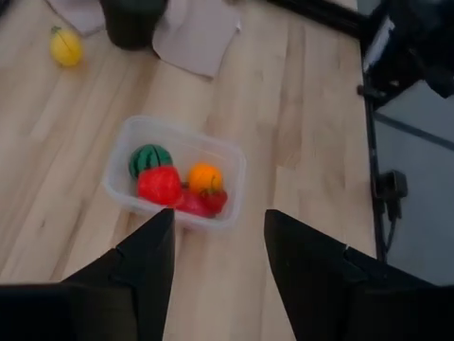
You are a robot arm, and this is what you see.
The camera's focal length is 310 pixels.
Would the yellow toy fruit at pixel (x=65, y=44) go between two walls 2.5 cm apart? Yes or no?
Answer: no
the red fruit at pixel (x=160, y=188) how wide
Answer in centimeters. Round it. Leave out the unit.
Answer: 5
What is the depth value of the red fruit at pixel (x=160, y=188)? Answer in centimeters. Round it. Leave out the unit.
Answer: 38
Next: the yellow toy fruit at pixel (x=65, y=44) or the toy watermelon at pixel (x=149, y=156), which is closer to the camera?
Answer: toy watermelon
